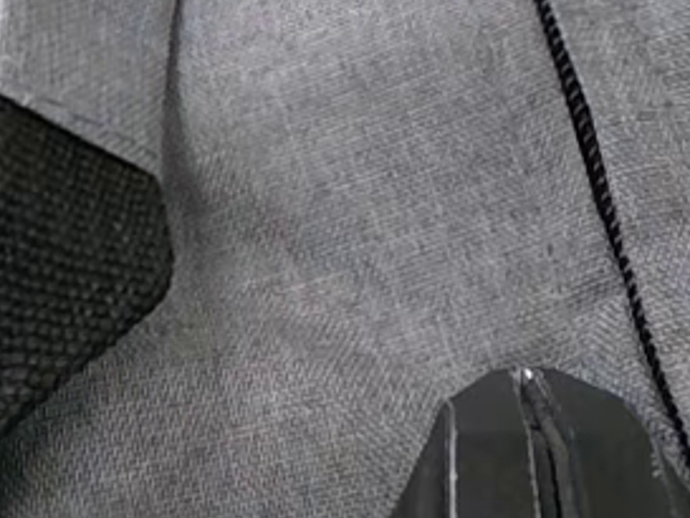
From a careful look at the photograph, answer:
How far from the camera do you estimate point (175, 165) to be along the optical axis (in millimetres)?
116

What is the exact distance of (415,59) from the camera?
0.369ft

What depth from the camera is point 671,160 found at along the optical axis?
0.097 m

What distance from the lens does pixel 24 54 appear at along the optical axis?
106 millimetres

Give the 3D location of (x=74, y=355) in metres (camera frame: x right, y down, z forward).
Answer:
(-0.025, 0.009, 0.096)

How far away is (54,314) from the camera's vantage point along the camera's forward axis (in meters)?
0.096

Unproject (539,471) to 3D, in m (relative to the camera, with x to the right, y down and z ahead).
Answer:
(0.014, 0.016, 0.072)

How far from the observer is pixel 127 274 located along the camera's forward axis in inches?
4.04

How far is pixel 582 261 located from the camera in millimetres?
97

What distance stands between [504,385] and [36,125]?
0.054 m

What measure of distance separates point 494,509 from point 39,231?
0.053 metres

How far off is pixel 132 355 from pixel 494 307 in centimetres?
3.8

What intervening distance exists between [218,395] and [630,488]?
0.048 meters

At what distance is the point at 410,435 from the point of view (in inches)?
3.82

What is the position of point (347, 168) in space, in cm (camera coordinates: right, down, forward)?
(0.0, -1.0, 11.1)

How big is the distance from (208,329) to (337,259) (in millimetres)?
16

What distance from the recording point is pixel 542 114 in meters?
0.104

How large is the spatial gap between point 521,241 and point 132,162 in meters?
0.042
